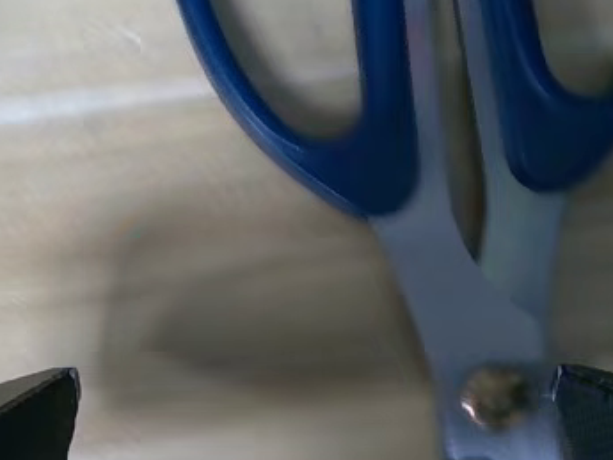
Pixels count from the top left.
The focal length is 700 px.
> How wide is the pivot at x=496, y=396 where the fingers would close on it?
About 1.0 cm
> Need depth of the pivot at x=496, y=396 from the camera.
About 10.5 cm
